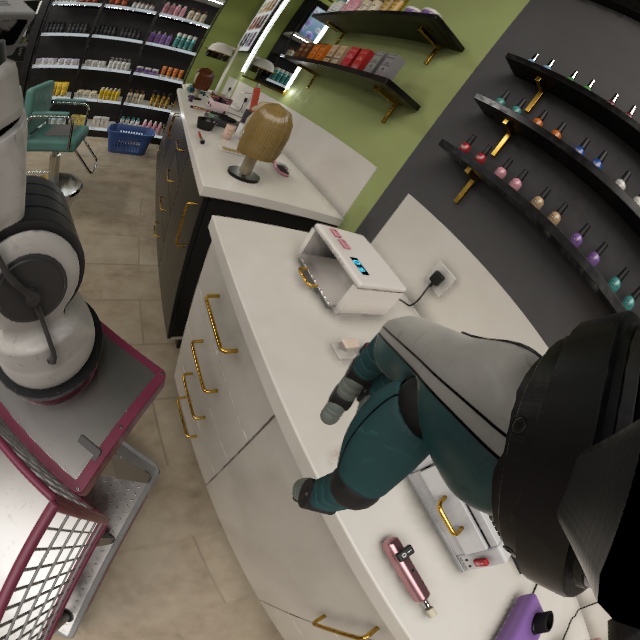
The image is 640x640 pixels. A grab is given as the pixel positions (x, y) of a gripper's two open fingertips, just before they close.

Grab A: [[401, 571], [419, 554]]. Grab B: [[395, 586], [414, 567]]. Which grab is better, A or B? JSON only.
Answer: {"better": "B", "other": "finger_hits_object"}

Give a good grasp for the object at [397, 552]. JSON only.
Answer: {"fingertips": [[388, 586], [422, 573]]}

